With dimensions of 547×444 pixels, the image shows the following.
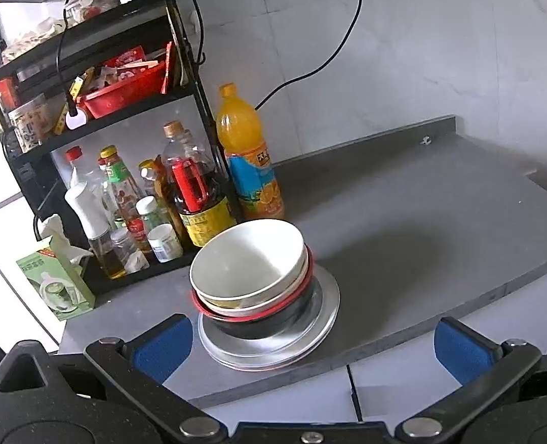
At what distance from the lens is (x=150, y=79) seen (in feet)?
2.07

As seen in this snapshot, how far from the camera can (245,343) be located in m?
0.49

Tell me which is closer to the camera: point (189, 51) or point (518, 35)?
point (189, 51)

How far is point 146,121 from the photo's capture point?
2.631 ft

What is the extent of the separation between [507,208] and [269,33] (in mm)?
619

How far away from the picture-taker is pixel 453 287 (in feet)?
1.72

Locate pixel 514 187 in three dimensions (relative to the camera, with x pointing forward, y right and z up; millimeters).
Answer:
(672, 503, 76)

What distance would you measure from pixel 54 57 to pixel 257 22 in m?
0.46

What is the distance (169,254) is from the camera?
0.75 m

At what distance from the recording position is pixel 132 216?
0.74 metres

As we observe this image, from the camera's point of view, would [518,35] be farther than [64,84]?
Yes

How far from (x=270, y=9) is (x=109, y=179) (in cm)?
49.6

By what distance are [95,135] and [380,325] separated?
723mm

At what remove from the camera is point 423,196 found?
0.73 metres

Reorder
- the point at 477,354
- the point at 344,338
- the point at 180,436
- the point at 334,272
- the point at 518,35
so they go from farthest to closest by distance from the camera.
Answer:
1. the point at 518,35
2. the point at 334,272
3. the point at 344,338
4. the point at 477,354
5. the point at 180,436

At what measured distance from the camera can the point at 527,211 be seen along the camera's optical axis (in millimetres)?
602

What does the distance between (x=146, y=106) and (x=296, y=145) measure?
15.67 inches

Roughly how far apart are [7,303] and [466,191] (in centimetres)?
135.8

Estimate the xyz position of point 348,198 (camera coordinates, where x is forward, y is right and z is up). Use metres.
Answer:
(0.795, 0.161, 0.050)

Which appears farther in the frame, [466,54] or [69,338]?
[466,54]

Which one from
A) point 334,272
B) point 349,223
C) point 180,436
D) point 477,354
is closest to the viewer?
point 180,436

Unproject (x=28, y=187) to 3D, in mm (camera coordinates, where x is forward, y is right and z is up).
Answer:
(678, -526, 75)

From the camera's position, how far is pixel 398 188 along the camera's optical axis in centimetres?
77.9
